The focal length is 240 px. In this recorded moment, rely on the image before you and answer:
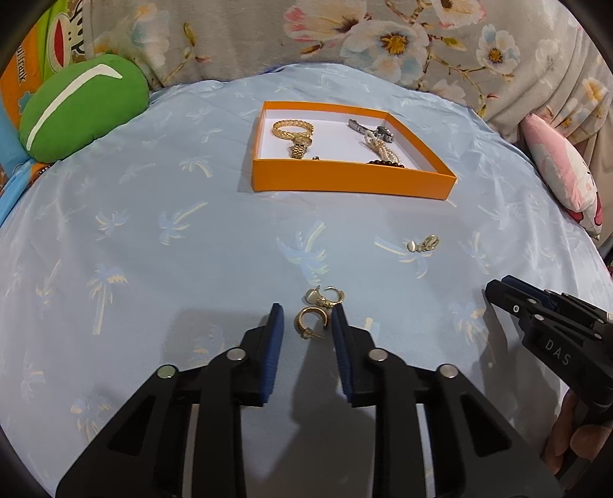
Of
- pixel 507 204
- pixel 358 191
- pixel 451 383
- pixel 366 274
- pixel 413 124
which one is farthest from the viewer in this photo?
pixel 413 124

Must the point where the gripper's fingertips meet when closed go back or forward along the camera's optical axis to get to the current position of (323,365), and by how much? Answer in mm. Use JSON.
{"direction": "back", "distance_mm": 19}

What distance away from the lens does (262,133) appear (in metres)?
0.255

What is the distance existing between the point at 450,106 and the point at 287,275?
681 millimetres

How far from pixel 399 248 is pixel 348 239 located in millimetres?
41

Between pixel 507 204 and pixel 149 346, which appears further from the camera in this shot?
pixel 507 204

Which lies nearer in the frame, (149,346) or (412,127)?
(149,346)

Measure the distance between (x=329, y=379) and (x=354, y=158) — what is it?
23.7 centimetres

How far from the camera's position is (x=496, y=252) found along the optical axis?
0.183m

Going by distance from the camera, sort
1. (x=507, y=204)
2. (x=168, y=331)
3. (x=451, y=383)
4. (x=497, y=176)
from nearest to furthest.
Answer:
(x=451, y=383) → (x=168, y=331) → (x=507, y=204) → (x=497, y=176)

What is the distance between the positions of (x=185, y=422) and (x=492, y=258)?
0.257 metres

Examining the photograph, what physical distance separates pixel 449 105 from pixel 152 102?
0.785 metres

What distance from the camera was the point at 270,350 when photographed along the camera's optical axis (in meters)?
0.084

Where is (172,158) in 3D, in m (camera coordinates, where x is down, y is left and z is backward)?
(-0.109, 0.161, -0.234)

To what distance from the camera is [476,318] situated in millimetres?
134

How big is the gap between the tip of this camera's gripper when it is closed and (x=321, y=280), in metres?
0.024

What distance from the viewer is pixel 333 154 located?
0.853 feet

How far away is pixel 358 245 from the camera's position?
0.169 m

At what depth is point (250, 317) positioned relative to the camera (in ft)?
0.412

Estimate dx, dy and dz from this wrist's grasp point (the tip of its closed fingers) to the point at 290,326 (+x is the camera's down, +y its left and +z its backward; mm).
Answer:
(8, 8, 6)

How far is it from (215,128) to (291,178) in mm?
193

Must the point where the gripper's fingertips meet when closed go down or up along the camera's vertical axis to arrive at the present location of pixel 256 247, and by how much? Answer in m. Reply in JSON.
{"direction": "up", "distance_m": 0.035}

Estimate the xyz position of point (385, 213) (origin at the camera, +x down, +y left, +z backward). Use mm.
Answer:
(-30, -70, -197)

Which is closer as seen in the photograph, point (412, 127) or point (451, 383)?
point (451, 383)

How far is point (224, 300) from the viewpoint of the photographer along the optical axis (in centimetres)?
13.1

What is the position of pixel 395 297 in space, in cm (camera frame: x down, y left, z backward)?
(3.2, -5.7, -14.2)

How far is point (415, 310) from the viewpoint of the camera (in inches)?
5.38
